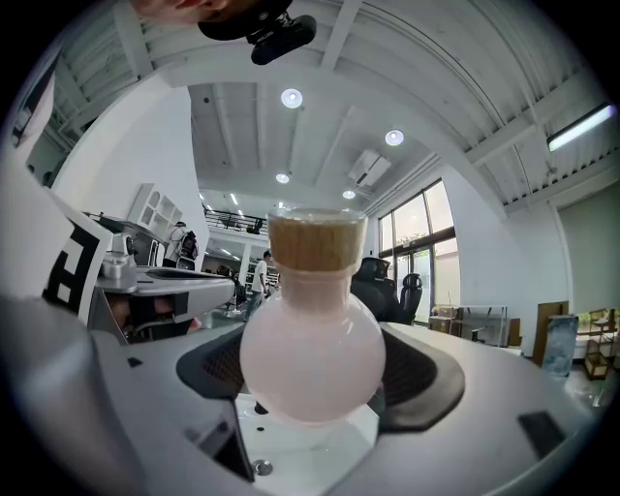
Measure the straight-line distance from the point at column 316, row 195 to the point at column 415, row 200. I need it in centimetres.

440.1 cm.

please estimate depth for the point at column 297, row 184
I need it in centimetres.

669.1 cm.

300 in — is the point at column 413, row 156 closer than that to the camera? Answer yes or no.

Yes.

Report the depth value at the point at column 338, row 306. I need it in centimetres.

6.3 cm.

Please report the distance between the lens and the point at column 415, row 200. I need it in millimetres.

4534 mm.

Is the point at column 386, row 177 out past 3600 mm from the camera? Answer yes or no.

Yes.

